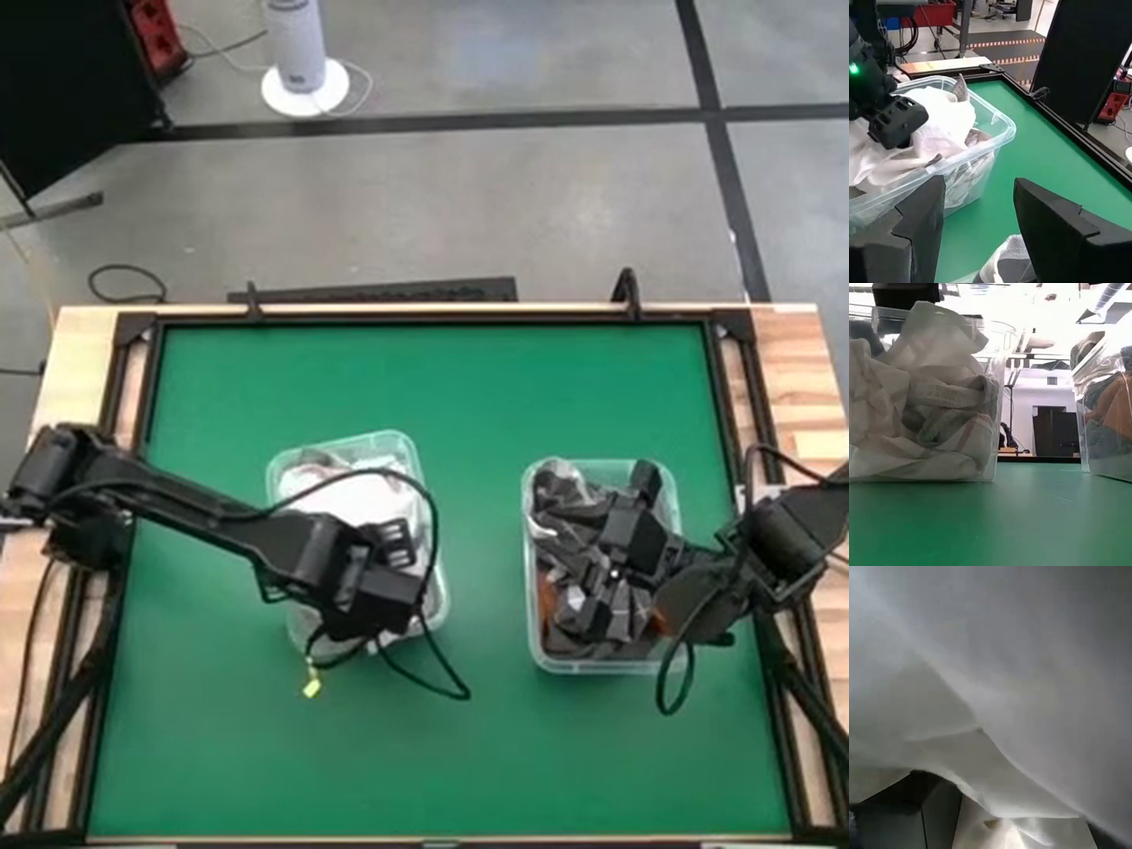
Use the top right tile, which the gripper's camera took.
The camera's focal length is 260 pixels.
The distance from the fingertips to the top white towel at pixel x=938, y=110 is 8 in.
